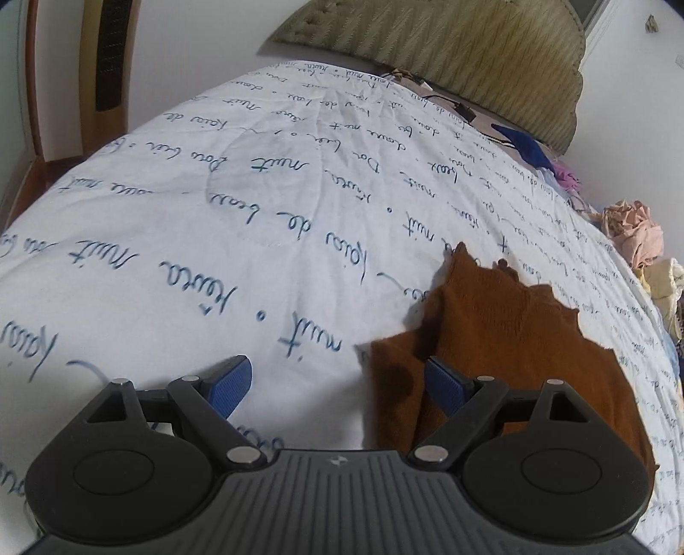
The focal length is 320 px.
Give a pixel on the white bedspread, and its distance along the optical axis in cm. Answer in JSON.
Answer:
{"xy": [222, 222], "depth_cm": 18.1}

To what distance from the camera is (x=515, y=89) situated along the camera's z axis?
1145mm

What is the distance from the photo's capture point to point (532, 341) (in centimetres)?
24.7

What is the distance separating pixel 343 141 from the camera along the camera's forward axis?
305mm

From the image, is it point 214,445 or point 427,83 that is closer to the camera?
point 214,445

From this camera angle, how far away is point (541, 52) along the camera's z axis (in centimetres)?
95.9

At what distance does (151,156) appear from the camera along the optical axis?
0.217m

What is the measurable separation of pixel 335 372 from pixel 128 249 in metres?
0.133

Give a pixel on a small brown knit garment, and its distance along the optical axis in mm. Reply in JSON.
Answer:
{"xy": [505, 337], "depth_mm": 233}

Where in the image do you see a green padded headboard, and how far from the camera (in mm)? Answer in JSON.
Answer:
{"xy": [449, 51], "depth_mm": 901}

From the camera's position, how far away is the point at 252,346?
0.151m

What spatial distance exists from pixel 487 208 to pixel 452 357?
0.251m

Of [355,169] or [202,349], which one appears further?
[355,169]

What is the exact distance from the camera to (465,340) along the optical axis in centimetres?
20.3

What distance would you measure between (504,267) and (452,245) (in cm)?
6.5

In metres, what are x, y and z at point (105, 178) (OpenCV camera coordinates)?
(-0.175, -0.080, 0.185)

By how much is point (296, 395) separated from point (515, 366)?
0.577 ft

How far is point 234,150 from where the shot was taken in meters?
0.250

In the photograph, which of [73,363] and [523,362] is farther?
[523,362]

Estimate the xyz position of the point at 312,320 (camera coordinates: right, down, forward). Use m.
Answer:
(-0.014, 0.020, 0.175)
